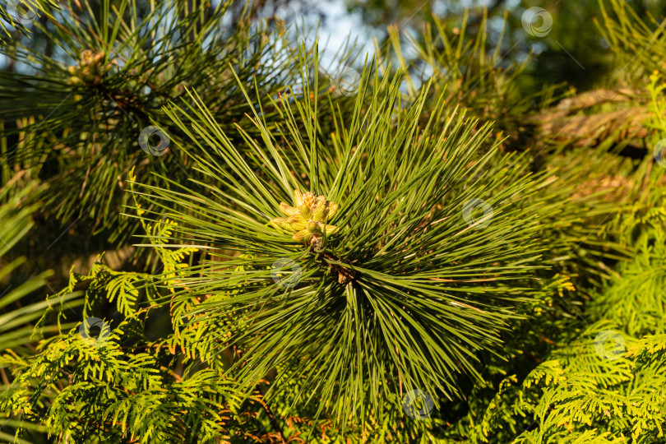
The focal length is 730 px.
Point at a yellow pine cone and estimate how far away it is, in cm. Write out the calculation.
Position in the image: (307, 217)
Edges: (270, 219), (335, 215)
Apparent size = √((335 − 270)² + (219 − 215)²) = 65 px
Actual size ≈ 3.8 cm
Distance from the camera = focal length × actual size / apparent size = 730 × 3.8 / 65 = 42.7 cm
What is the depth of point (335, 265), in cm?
44.8
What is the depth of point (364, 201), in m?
0.434
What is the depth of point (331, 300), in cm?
45.7
